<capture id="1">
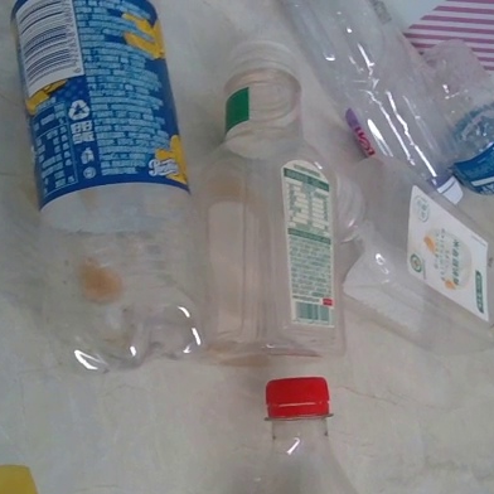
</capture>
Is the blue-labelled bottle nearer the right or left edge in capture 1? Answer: left
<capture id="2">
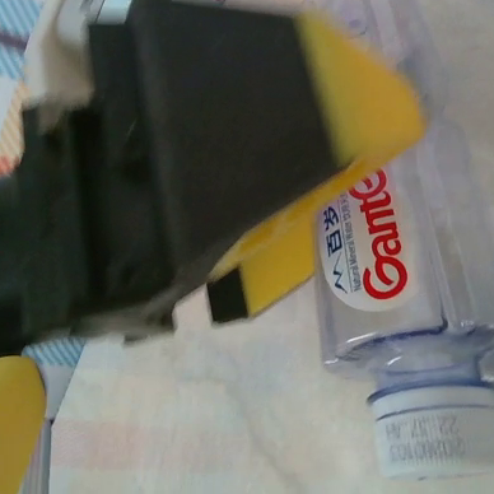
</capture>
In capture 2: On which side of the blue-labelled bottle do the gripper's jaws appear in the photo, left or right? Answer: left
